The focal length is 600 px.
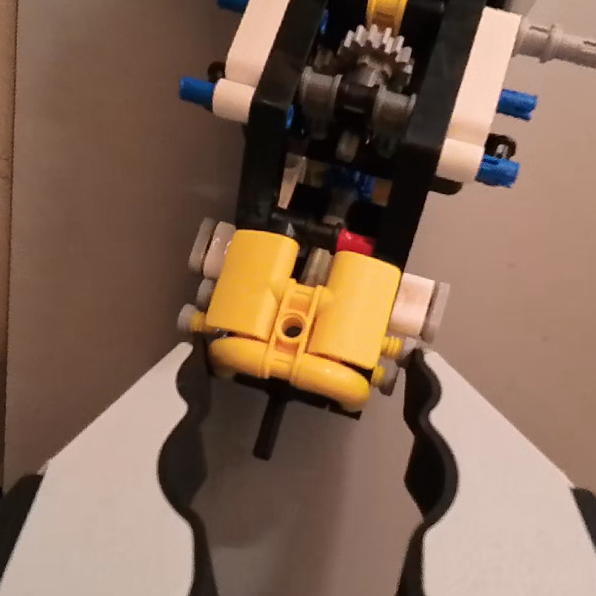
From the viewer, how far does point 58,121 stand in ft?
0.62

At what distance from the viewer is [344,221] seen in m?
0.15

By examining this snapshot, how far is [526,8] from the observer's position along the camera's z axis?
157 millimetres

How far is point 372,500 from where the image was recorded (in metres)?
0.18

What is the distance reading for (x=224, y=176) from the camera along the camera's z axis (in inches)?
7.50

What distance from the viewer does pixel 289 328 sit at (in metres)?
0.14
